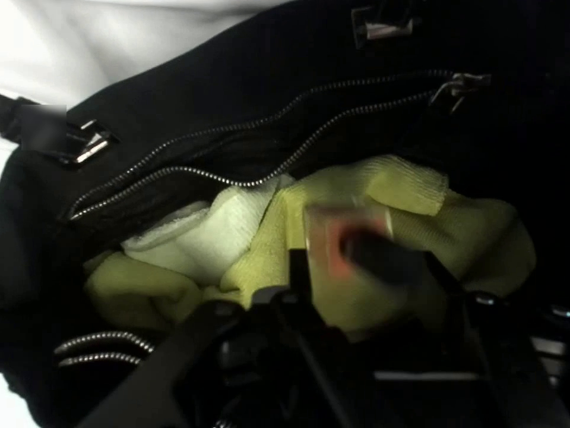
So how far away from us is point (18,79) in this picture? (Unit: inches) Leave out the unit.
9
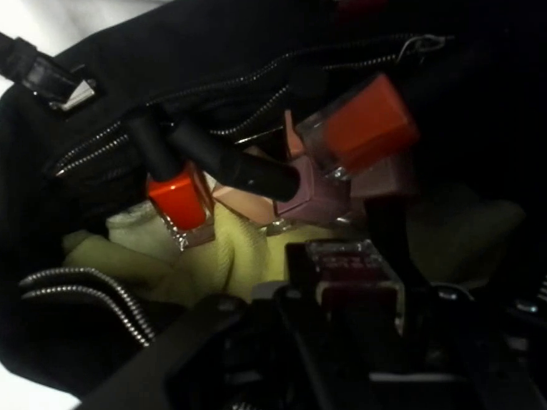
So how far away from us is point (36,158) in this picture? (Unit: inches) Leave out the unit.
8
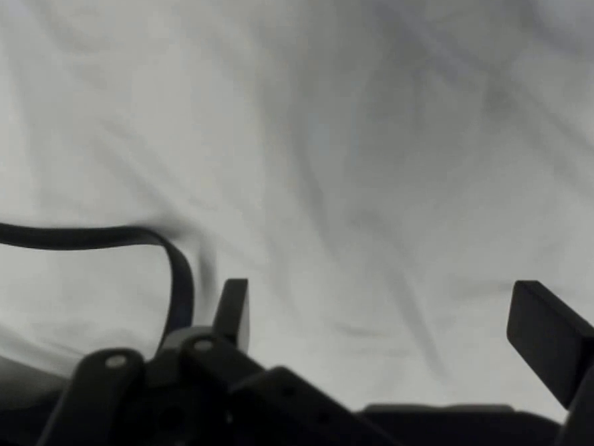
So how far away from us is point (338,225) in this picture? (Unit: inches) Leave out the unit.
11
